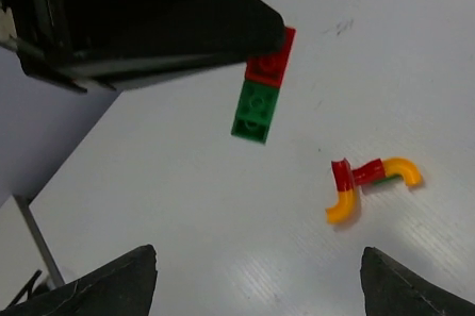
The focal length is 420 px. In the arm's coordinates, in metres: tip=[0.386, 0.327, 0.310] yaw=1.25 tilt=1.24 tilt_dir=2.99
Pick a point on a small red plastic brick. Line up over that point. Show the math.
Small red plastic brick: pixel (266, 69)
Spot straight below the gripper: (404, 313)
Error right in the image: about 0.005 m, ignoring height (the point only appears left of the landing spot because of the viewpoint)
Error up in the image: about 0.077 m
Image right, in the arm's axes = (cos(yaw), sin(yaw)) = (cos(1.25), sin(1.25)) = (0.315, 0.949)
Image up, in the arm's axes = (-sin(yaw), cos(yaw)) = (-0.949, 0.315)
Move = error right * image right + error up * image up = 0.005 * (0.315, 0.949) + 0.077 * (-0.949, 0.315) = (-0.071, 0.029) m
Target = tip + move = (0.386, 0.327) + (-0.071, 0.029) = (0.315, 0.356) m
Distance to move = sqrt((-0.071)^2 + 0.029^2) = 0.077 m
Lined up to begin with (within 0.02 m)? 0.077 >= 0.02, so no
